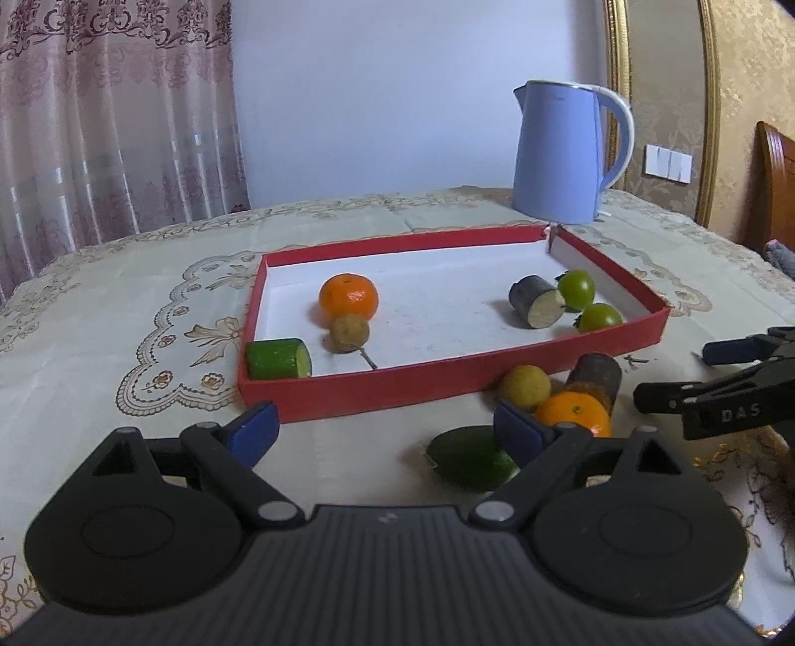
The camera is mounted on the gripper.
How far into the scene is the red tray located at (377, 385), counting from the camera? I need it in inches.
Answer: 7.5
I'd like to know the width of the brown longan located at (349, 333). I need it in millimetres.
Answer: 28
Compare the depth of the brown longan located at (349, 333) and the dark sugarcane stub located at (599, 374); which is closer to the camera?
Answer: dark sugarcane stub
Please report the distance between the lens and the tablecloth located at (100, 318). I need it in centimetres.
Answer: 30.5
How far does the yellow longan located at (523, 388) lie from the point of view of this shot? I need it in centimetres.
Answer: 18.9
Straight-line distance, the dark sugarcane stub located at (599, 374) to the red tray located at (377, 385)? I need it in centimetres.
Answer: 12.1
